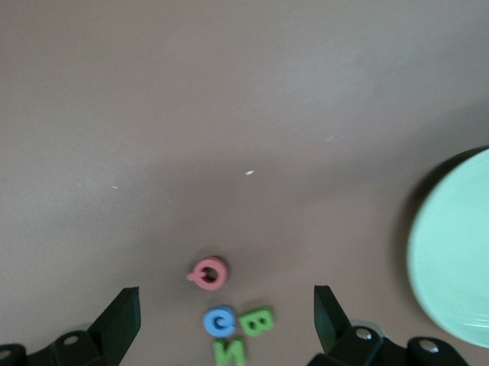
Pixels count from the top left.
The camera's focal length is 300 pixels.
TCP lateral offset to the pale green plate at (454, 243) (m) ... right 0.213
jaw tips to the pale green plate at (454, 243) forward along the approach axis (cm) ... 11.5
